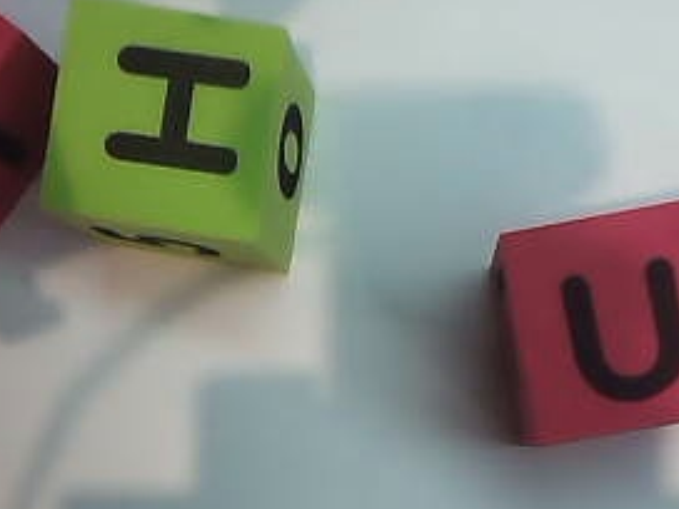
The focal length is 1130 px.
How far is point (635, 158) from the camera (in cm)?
30.9
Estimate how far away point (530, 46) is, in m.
0.310
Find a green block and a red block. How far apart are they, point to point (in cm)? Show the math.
Green block: pixel (180, 128), depth: about 26.2 cm
Red block: pixel (617, 310), depth: about 25.8 cm
Offset across the image: about 10.9 cm
Depth offset = 26.2 - 25.8 = 0.4 cm
Total distance = sqrt(offset across the image^2 + depth offset^2) = sqrt(10.9^2 + 0.4^2) = 10.9 cm
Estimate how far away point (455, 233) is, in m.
0.311
